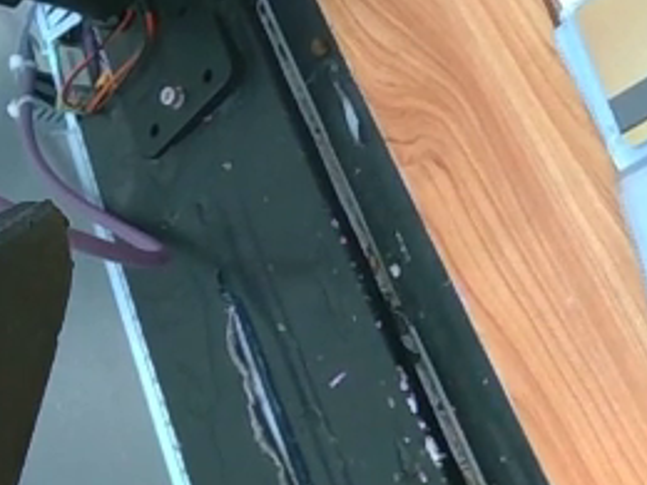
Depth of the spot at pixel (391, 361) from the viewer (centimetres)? Approximately 40.4cm.
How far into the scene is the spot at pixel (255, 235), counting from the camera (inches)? Approximately 17.9in.
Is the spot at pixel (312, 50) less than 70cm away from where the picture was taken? Yes
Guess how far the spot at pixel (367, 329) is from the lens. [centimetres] Maybe 41.3cm.
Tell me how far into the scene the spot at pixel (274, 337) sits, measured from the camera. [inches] I'd say 17.4in.
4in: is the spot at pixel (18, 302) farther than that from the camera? Yes
